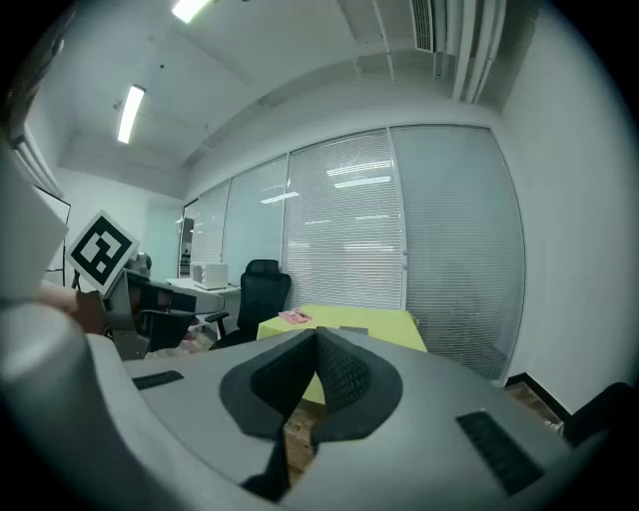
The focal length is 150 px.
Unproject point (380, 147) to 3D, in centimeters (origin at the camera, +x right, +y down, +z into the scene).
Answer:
(54.7, -95.7, 114.4)

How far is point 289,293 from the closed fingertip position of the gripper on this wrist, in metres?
1.323

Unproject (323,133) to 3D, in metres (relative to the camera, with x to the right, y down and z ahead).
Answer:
(0.040, -1.301, 1.382)

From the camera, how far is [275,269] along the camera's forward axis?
1.318 metres

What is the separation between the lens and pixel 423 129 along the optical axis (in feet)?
3.225

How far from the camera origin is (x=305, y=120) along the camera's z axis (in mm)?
1499

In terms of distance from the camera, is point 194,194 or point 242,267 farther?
point 194,194

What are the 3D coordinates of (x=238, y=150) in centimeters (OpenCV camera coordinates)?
(-131.2, -164.2, 195.4)

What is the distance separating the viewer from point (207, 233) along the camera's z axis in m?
2.043

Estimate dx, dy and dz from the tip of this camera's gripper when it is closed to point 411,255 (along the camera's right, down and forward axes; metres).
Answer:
(0.680, -0.038, 0.902)

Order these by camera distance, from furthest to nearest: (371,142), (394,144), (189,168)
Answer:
(189,168) > (371,142) > (394,144)

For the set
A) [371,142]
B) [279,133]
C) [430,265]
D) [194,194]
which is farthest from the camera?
[194,194]

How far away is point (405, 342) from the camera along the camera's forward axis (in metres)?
0.519

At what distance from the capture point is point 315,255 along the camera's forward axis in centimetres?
129.0

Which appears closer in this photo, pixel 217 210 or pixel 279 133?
pixel 279 133

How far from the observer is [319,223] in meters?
1.302

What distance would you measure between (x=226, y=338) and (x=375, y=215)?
153.9 cm

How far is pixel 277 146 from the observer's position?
161.9 cm

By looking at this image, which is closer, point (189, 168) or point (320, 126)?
point (320, 126)

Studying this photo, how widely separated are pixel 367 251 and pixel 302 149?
1317 millimetres

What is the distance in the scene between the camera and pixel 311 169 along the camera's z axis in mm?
1400

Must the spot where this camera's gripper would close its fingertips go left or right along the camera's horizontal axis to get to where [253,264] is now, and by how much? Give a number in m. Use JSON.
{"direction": "left", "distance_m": 0.617}

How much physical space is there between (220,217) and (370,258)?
6.862 ft

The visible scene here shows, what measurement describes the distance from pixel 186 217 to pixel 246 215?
2.291 m

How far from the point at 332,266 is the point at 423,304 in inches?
29.74

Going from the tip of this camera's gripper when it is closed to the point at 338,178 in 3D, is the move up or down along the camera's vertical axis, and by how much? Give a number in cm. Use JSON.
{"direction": "up", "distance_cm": 73.0}

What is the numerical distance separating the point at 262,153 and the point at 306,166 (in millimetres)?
804
